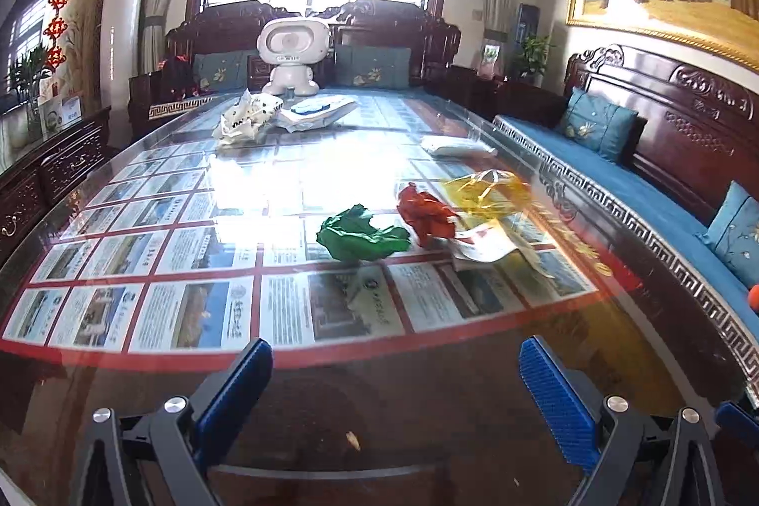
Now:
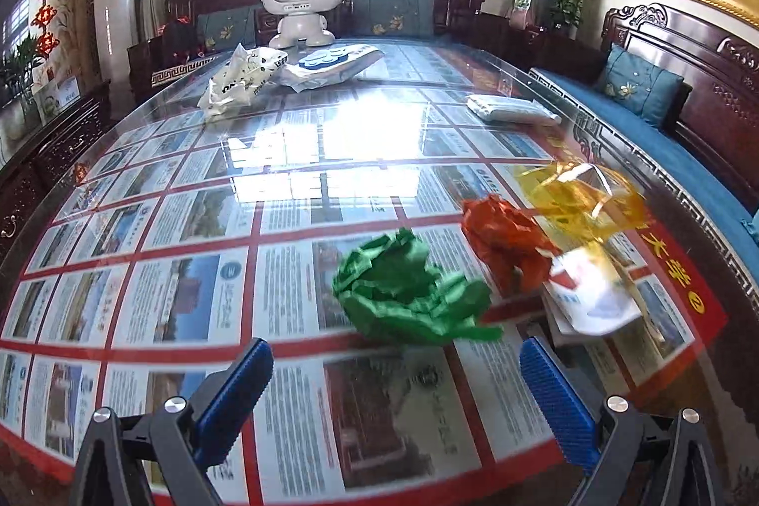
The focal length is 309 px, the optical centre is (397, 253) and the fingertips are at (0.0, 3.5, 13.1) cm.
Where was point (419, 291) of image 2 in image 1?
[366, 232]
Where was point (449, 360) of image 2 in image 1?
[385, 276]
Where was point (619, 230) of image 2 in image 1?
[517, 212]
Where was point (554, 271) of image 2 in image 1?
[460, 235]
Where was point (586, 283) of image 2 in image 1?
[482, 241]
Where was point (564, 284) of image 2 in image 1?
[466, 242]
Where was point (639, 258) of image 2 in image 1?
[546, 239]
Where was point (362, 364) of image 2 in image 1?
[331, 277]
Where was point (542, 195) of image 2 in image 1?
[459, 194]
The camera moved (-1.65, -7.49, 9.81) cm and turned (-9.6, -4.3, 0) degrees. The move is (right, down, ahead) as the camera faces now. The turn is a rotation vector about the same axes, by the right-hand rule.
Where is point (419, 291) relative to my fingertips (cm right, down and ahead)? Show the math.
In image 1: (366, 232)
Lens distortion: small
Without the rotation = (366, 232) rotated by (9.6, 4.3, 0) degrees = (389, 179)
Parallax in y = 179 − 291 = -112 px
Pixels from centre = 179 − 253 = -74 px
Depth = (focal length × move down − pixels from centre × move ahead) ÷ parallax = (309 × (-7.49) − (-74) × 9.81) ÷ (-112) = (-2314.41 − (-725.94)) ÷ (-112) = -1588.47 ÷ (-112) = 14.2 cm
Right of the camera = (x − centre x) × depth ÷ focal length = (419 − 397) × 14.2 ÷ 309 = 1.0 cm
Down from the camera = (y − centre y) × depth ÷ focal length = (291 − 253) × 14.2 ÷ 309 = 1.7 cm
Offset = (right, down, depth) − fingertips = (1.0, 1.7, 14.2) − (0.0, 3.5, 13.1) = (1.0, -1.8, 1.1) cm
If I closed now, would that point be between the fingertips? maybe
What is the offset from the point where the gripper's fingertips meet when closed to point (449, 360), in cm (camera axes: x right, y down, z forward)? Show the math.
In image 1: (385, 276)
Lens distortion: small
Without the rotation = (385, 276) rotated by (9.6, 4.3, 0) degrees = (408, 224)
Parallax in y = 224 − 360 = -136 px
Pixels from centre = 224 − 253 = -29 px
Depth = (focal length × move down − pixels from centre × move ahead) ÷ parallax = (309 × (-7.49) − (-29) × 9.81) ÷ (-136) = (-2314.41 − (-284.49)) ÷ (-136) = -2029.92 ÷ (-136) = 14.9 cm
Right of the camera ≈ 2.7 cm
Down from the camera ≈ 5.4 cm
Offset = (right, down, depth) − fingertips = (2.7, 5.4, 14.9) − (0.0, 3.5, 13.1) = (2.7, 1.9, 1.8) cm
If I closed now, would that point be between the fingertips? no
